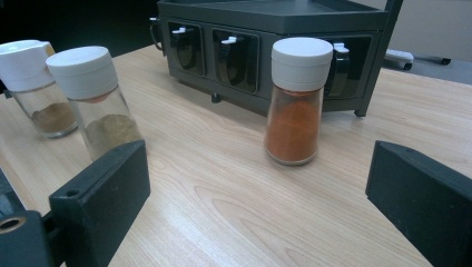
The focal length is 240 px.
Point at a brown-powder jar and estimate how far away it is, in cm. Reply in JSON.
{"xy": [95, 100], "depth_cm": 25.6}
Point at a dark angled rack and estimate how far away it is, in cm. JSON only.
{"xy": [267, 38], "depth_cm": 30.7}
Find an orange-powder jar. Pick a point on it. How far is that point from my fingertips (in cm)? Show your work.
Where the fingertips would meet: at (254, 152), depth ≈ 11.2 cm
Orange-powder jar: at (295, 100), depth ≈ 24.9 cm
Ahead = object depth - fingertip depth = 24.9 - 11.2 = 13.7 cm
Right of the fingertips ≈ 5.3 cm
Down from the fingertips ≈ -4.3 cm
Total distance = √(ahead² + right² + down²) = √(13.7² + 5.3² + (-4.3)²) = 15.3 cm
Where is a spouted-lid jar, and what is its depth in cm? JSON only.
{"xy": [35, 83], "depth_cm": 32.2}
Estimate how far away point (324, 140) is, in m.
0.34
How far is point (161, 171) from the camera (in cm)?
30.4
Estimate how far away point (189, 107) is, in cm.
43.1
